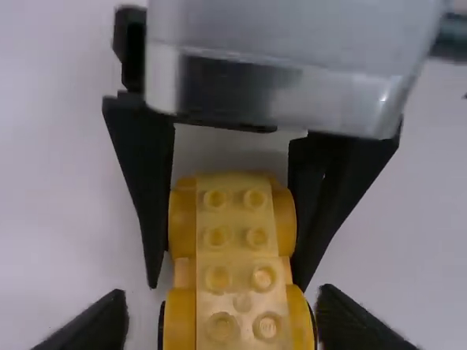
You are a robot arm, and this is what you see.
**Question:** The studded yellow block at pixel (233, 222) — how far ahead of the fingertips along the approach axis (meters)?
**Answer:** approximately 0.029 meters

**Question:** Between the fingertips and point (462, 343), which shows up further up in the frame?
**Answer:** the fingertips

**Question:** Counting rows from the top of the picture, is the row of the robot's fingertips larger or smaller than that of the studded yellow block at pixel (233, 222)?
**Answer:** larger

